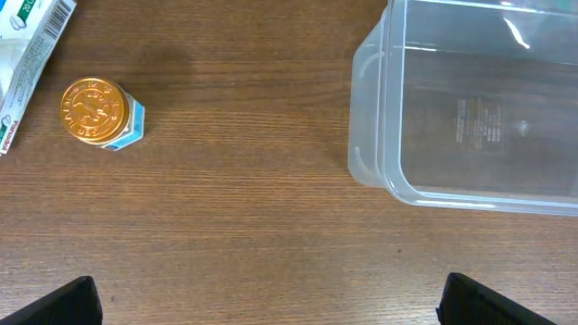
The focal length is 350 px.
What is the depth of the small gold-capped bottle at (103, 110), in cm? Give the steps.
True size: about 4.0 cm
Edges: (92, 145), (113, 83)
Size in the image = sqrt((113 - 92)^2 + (145 - 83)^2) = 65 px
Depth = focal length * true size / size in the image = 350 * 4.0 / 65 = 21.5 cm
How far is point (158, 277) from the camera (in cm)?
26.2
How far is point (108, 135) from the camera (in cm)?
21.3
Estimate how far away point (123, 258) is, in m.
0.260
